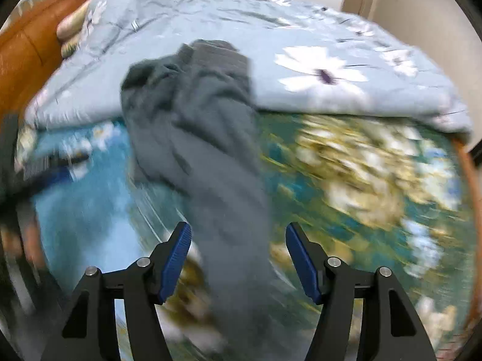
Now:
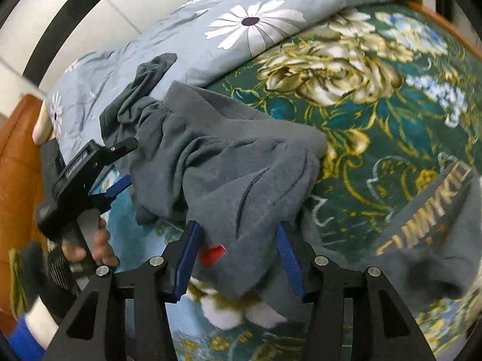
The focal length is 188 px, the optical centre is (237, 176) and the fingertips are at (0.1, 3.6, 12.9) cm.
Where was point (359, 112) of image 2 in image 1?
[354, 230]
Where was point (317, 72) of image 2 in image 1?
[344, 171]
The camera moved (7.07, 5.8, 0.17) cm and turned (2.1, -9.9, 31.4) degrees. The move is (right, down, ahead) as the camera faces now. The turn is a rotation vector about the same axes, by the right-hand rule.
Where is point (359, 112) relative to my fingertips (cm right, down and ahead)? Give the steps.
Same point in image 1: (354, 230)
Lens distortion: too large to triangulate
Depth ≈ 19.3 cm
Right of the camera ≈ 15.6 cm
Down from the camera ≈ -8.3 cm
Offset = (right, down, depth) - fingertips = (15.6, -8.3, 19.3) - (0.1, 3.6, 12.9) = (15.5, -11.9, 6.4) cm
Between the fingers? no
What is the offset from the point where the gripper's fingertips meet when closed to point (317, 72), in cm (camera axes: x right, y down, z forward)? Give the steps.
Same point in image 1: (344, 171)
Lens distortion: noticeable, but triangulation still works here
Without the rotation = (344, 171) rotated by (-2.1, 9.9, -31.4) degrees = (370, 107)
Disparity in x = 370 - 317 = 53 px
Pixels from centre = 370 - 237 = 133 px
Depth = (focal length × move right - pixels from centre × move ahead) / disparity = (188 × 7.07 - 133 × 0.17) / 53 = (1329.16 - 22.61) / 53 = 1306.55 / 53 = 24.7 cm
Right of the camera ≈ 12.9 cm
Down from the camera ≈ -16.6 cm
Offset = (right, down, depth) - fingertips = (12.9, -16.6, 24.7) - (0.1, 3.6, 12.9) = (12.8, -20.2, 11.8) cm
Between the fingers? no
